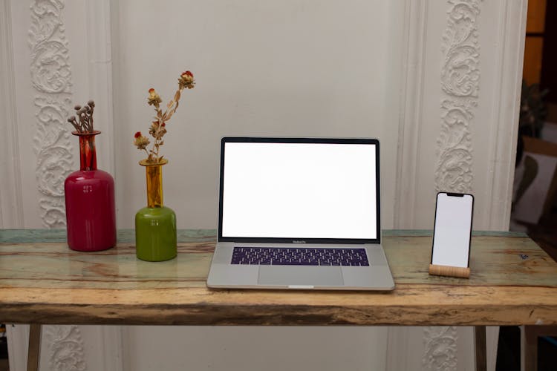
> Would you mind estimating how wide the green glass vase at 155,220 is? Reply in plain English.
Maybe 0.08 m.
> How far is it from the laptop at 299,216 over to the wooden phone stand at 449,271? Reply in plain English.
Roughly 0.35 m.
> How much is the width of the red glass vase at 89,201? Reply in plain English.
Just about 0.10 m.
